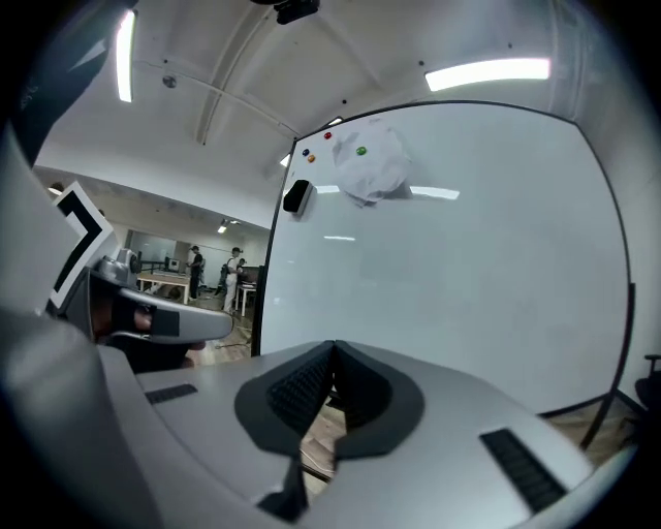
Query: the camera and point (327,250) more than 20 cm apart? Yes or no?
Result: Yes.
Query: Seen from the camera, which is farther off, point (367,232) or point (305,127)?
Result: Point (305,127).
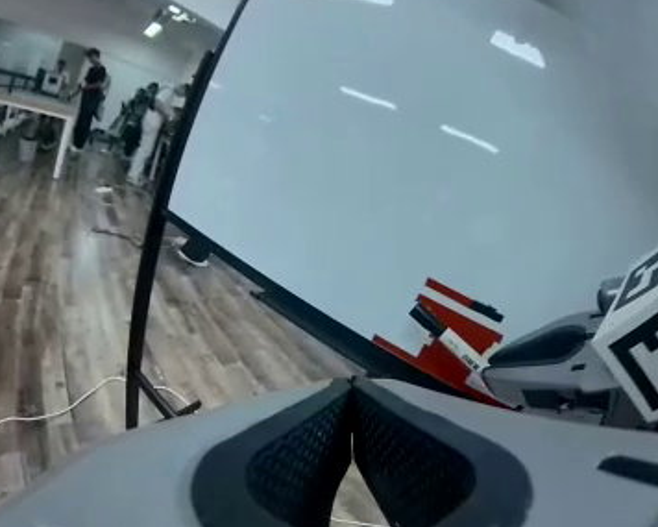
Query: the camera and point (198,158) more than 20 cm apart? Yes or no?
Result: Yes.
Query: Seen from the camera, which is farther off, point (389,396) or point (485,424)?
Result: Point (389,396).
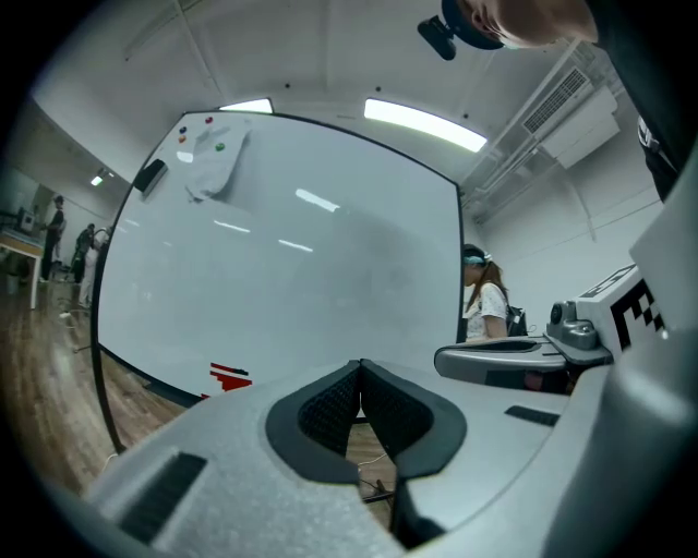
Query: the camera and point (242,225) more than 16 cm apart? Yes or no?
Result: Yes.
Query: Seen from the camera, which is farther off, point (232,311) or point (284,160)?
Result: Point (284,160).
